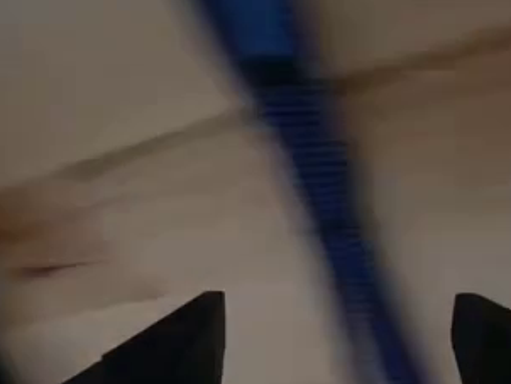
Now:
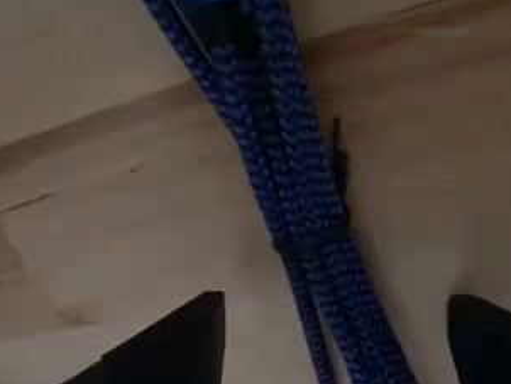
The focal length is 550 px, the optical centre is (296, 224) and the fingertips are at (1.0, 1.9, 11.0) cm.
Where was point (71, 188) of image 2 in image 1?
[148, 189]
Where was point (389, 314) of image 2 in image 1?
[398, 293]
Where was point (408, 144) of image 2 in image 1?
[409, 155]
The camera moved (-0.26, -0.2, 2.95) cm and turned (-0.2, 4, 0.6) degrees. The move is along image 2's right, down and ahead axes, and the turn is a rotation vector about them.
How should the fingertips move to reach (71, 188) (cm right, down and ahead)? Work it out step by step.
In image 1: (148, 189)
Lens distortion: small
With the camera's turn undone = (148, 189) rotated by (0.2, -4, -0.6) degrees = (106, 188)
Parallax in x = 106 − 71 = 35 px
Pixels from centre = 106 − 296 = -190 px
Depth = (focal length × move right − pixels from centre × move ahead) ÷ parallax = (550 × (-0.26) − (-190) × 2.95) ÷ 35 = (-143 − (-560.5)) ÷ 35 = 417.5 ÷ 35 = 11.9 cm
Right of the camera = (x − centre x) × depth ÷ focal length = (71 − 296) × 11.9 ÷ 550 = -4.9 cm
Down from the camera = (y − centre y) × depth ÷ focal length = (188 − 224) × 11.9 ÷ 550 = -0.8 cm
From the fingertips = (right, down, depth) − fingertips = (-4.9, -0.8, 11.9) − (1.0, 1.9, 11.0) = (-5.9, -2.7, 0.9) cm
Between the fingers? no
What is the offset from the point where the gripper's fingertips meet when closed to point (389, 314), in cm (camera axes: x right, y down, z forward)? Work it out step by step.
In image 1: (398, 293)
Lens distortion: small
With the camera's turn undone = (398, 293) rotated by (0.2, -4, -0.6) degrees = (359, 289)
Parallax in x = 359 − 389 = -30 px
Pixels from centre = 359 − 296 = 63 px
Depth = (focal length × move right − pixels from centre × move ahead) ÷ parallax = (550 × (-0.26) − 63 × 2.95) ÷ (-30) = (-143 − 185.85) ÷ (-30) = -328.85 ÷ (-30) = 11.0 cm
Right of the camera = (x − centre x) × depth ÷ focal length = (389 − 296) × 11.0 ÷ 550 = 1.9 cm
Down from the camera = (y − centre y) × depth ÷ focal length = (314 − 224) × 11.0 ÷ 550 = 1.8 cm
From the fingertips = (right, down, depth) − fingertips = (1.9, 1.8, 11.0) − (1.0, 1.9, 11.0) = (0.9, -0.1, 0.0) cm
Between the fingers? yes
